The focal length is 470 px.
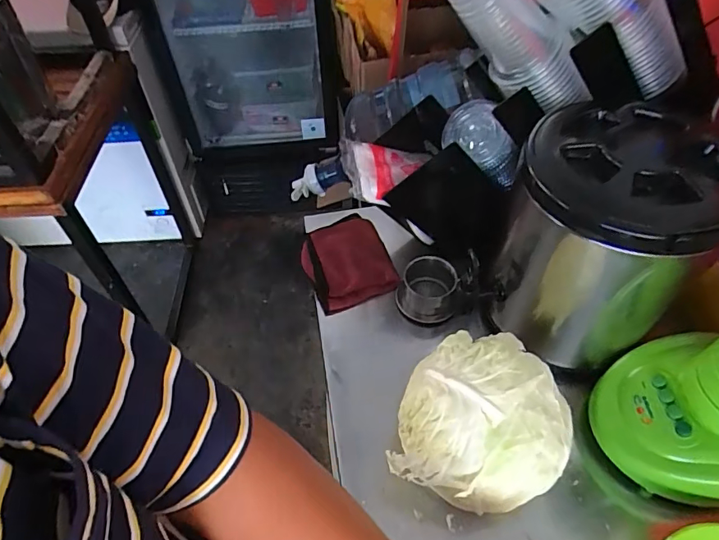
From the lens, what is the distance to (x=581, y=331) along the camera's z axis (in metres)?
0.584

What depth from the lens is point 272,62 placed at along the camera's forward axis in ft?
5.226

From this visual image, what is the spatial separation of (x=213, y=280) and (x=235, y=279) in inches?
4.05

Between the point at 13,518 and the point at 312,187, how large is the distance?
89.9 centimetres

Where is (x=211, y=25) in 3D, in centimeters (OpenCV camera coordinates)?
(-46.4, -76.7, 145.6)

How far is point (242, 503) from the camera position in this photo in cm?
29.4

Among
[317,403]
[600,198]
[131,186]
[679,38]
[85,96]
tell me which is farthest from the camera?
[131,186]

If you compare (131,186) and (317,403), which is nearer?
(317,403)

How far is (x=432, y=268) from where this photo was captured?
70.2 cm

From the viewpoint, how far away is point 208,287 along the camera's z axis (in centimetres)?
178.4

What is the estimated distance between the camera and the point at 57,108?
1.005m

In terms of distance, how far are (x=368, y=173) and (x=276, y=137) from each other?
1.203 metres

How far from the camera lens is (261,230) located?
1.769 metres

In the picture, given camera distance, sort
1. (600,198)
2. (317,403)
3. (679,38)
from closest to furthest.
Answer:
(600,198) → (679,38) → (317,403)

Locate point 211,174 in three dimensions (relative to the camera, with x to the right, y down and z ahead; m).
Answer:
(-0.547, -0.352, 1.718)

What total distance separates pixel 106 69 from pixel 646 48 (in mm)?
1107

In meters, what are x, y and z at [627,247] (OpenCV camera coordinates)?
(0.248, -0.021, 0.442)

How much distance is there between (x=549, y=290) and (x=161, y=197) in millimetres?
1471

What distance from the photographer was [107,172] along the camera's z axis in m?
1.568

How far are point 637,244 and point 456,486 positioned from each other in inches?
11.32

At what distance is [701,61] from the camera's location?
544 mm

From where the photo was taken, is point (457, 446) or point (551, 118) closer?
point (457, 446)
